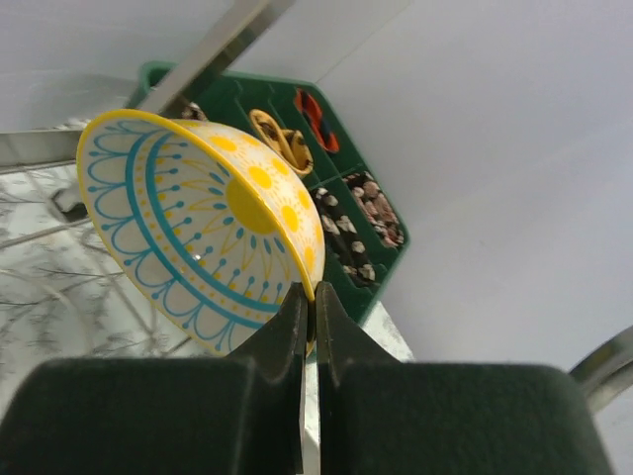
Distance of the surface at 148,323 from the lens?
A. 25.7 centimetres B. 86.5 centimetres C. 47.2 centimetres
A
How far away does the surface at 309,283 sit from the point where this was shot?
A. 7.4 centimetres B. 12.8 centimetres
B
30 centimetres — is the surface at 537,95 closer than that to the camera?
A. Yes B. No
B
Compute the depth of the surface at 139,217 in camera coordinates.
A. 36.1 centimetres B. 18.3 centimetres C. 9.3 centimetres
B
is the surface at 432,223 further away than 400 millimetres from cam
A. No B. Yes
B
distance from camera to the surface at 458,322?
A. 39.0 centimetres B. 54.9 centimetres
B
